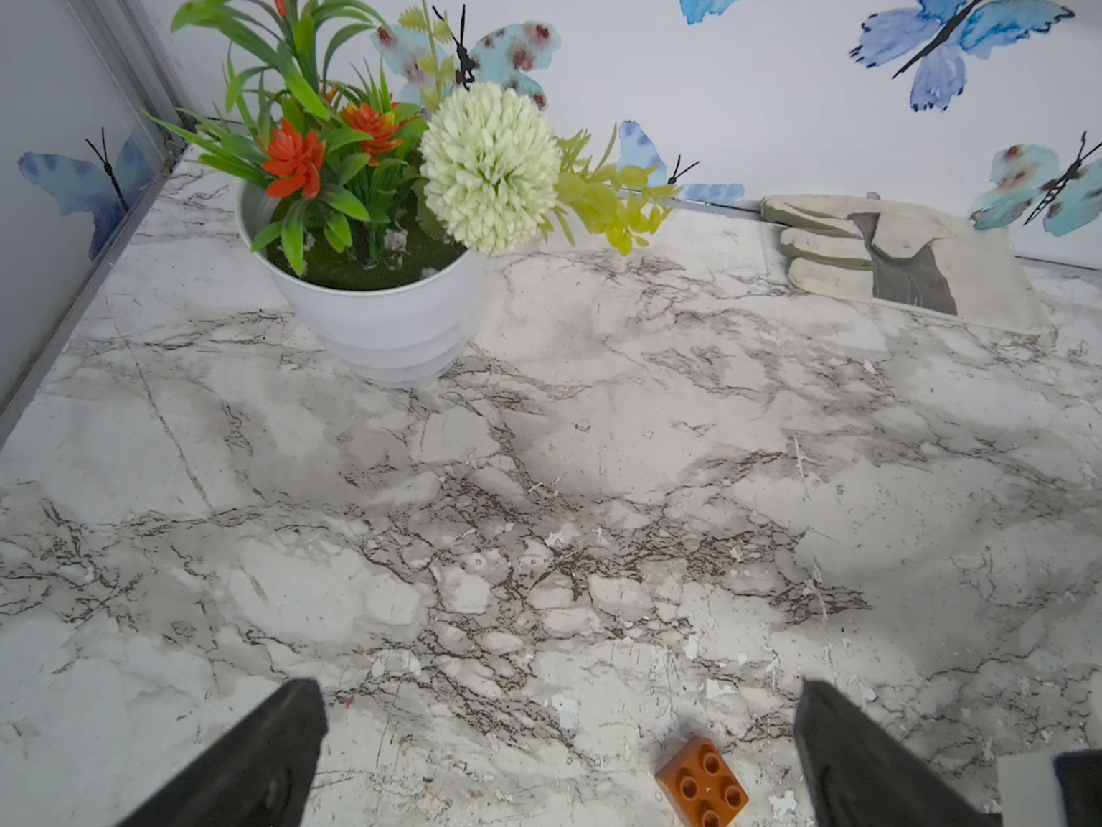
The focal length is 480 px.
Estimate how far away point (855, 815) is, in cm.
7.5
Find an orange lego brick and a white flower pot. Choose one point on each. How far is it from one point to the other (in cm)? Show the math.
Orange lego brick: pixel (709, 799), depth ≈ 23.9 cm
White flower pot: pixel (398, 332), depth ≈ 25.8 cm
Offset across the image ≈ 27.2 cm
Depth offset = 25.8 − 23.9 = 1.9 cm
Straight-line distance = √(offset across the image² + depth offset²) = √(27.2² + 1.9²) = 27.3 cm
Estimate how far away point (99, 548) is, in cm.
27.3
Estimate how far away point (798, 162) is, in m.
0.443
